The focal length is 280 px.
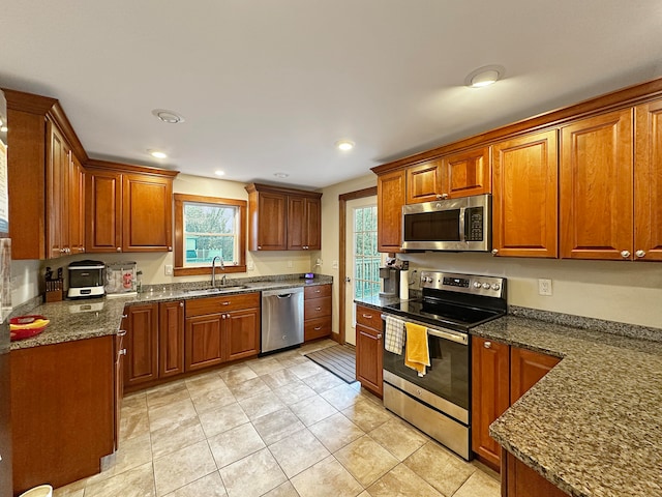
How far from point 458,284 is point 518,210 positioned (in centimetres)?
83

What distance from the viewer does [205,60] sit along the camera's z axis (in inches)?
56.4

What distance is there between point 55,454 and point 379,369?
90.8 inches

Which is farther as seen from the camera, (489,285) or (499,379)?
(489,285)

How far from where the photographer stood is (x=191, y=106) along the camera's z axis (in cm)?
189

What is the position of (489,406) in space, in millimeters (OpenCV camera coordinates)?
(1030, 1023, 1813)

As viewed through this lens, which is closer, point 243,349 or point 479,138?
point 479,138

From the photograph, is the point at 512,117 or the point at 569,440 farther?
the point at 512,117

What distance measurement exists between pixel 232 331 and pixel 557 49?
364cm

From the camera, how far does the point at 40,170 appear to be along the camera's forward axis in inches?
69.1

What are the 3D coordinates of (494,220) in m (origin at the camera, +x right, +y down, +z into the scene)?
(1.23, -0.21, 2.10)

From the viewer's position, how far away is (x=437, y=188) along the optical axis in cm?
246

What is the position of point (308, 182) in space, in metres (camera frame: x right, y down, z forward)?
(-0.33, -0.97, 4.14)

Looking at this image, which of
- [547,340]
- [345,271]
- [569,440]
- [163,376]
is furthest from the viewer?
[345,271]

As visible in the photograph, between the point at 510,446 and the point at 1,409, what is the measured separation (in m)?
1.80

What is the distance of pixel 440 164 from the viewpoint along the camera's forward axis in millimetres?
2428

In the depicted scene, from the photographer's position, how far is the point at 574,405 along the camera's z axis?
1.00 m

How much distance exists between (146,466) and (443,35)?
3.04m

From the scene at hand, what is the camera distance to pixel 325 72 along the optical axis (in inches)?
59.9

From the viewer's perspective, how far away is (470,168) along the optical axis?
2.23 m

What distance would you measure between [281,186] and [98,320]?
9.18 ft

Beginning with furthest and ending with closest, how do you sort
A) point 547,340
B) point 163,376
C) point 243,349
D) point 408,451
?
1. point 243,349
2. point 163,376
3. point 408,451
4. point 547,340

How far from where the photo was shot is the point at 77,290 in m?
2.70
